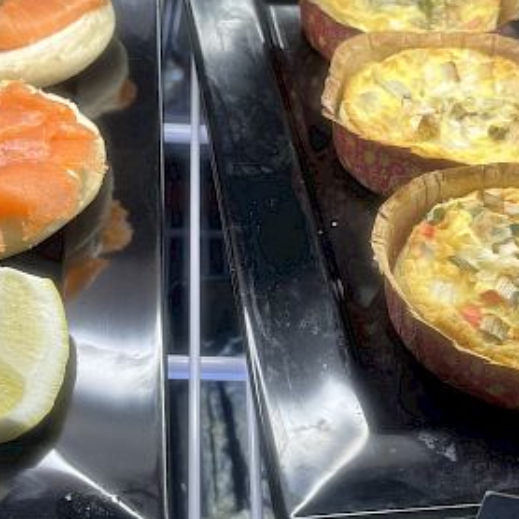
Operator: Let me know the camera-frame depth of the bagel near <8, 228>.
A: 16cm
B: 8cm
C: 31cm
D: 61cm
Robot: D
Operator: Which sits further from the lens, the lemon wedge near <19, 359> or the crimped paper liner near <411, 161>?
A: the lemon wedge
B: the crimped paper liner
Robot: B
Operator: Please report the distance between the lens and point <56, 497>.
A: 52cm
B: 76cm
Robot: A
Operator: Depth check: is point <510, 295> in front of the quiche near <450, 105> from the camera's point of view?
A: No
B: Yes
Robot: B
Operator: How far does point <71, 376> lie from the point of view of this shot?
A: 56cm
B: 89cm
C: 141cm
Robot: A
